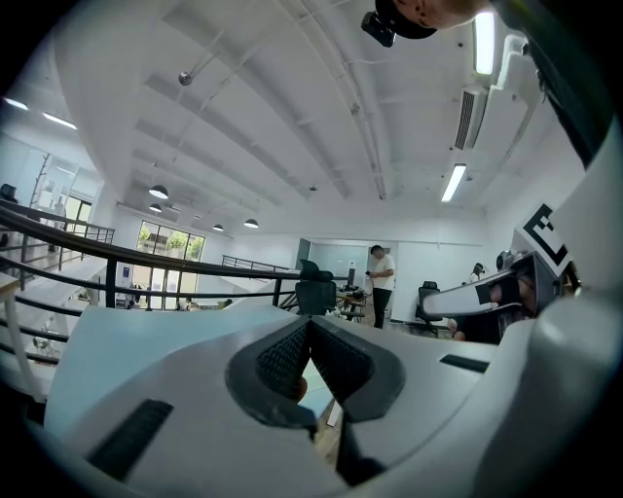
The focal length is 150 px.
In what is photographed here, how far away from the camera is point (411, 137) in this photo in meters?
1.957

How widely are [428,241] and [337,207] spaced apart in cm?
299.0

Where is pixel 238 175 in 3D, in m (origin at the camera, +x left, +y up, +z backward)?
(2.301, 2.284, -4.325)

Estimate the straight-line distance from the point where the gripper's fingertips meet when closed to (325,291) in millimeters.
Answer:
2008

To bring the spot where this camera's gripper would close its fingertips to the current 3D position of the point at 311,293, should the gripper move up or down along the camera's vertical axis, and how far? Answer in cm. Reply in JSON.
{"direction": "down", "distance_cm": 41.2}

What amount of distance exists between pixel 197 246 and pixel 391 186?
818.3 cm

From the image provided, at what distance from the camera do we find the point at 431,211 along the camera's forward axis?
327.3 centimetres

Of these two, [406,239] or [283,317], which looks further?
[406,239]

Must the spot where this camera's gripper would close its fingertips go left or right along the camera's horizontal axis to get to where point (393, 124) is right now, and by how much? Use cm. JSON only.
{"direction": "right", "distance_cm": 140.3}

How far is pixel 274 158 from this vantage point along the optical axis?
352.2 centimetres

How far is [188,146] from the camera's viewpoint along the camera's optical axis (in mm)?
2840

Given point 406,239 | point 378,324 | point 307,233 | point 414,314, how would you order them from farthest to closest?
point 307,233, point 406,239, point 414,314, point 378,324

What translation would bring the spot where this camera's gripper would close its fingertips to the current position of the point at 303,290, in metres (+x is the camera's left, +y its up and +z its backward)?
(0.056, -0.349, -1.139)

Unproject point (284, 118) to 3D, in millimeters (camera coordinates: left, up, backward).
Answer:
(417, 2208, -2072)

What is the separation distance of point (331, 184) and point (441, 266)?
12.433ft

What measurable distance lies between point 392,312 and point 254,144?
551.7 centimetres

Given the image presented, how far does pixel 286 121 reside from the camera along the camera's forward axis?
2.130 meters

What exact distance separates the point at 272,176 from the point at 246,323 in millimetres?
4463

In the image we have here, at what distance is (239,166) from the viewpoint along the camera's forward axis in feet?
12.796

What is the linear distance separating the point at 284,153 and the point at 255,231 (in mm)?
4361

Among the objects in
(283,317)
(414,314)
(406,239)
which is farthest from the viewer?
(406,239)

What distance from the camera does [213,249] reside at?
655.4 cm

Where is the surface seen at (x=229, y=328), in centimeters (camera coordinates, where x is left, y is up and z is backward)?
(40.4, -42.8, -63.5)

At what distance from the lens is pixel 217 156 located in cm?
339.3

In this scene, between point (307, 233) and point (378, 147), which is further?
point (307, 233)

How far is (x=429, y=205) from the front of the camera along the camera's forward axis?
10.899 feet

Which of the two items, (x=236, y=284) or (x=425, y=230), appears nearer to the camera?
(x=425, y=230)
